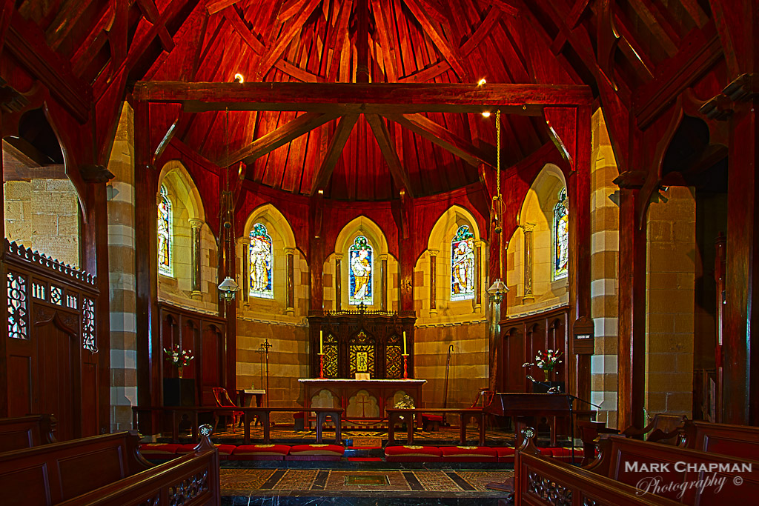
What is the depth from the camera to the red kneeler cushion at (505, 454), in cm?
825.8
